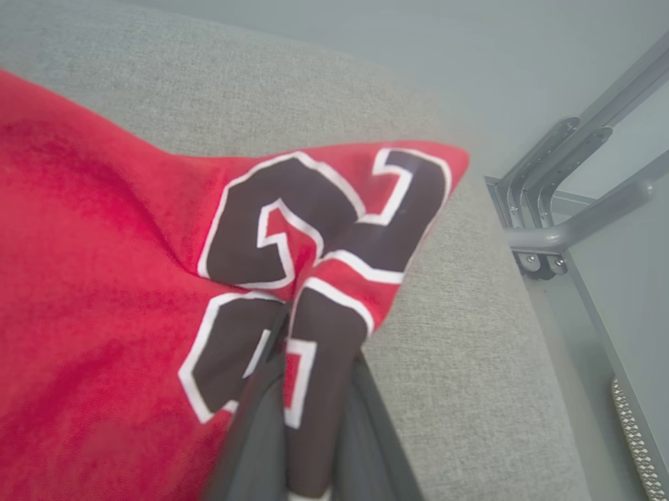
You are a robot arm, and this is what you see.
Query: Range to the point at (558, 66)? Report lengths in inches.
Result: I'd say 21.0 inches.
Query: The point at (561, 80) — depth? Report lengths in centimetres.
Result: The depth is 55.3 centimetres.
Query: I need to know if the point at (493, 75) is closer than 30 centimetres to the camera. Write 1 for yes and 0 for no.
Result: 0
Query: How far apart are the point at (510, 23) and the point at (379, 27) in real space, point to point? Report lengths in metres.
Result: Best guess: 0.172 metres.
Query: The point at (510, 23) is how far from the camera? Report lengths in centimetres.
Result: Maybe 48.0 centimetres.
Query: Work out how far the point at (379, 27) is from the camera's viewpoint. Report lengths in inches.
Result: 18.4 inches from the camera.
